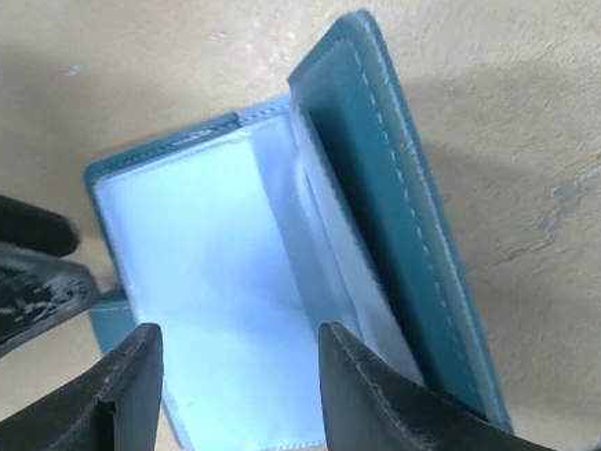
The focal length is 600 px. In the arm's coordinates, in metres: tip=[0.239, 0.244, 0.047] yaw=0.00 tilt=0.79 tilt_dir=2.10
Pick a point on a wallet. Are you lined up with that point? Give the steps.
Wallet: pixel (272, 214)
Where the gripper would land if it went straight down: (268, 316)
Error right in the image ≈ 0.002 m
Error up in the image ≈ 0.028 m
Image right, in the arm's axes = (cos(yaw), sin(yaw)) = (cos(0.00), sin(0.00)) = (1.000, 0.000)
Image up, in the arm's axes = (-sin(yaw), cos(yaw)) = (0.000, 1.000)
Move = error right · image right + error up · image up = 0.002 · (1.000, 0.000) + 0.028 · (0.000, 1.000) = (0.002, 0.028) m
Target = tip + move = (0.239, 0.244) + (0.002, 0.028) = (0.241, 0.272) m
Length of the move = √(0.002² + 0.028²) = 0.028 m
Lined up (within 0.02 m)? 0.028 ≥ 0.02, so no
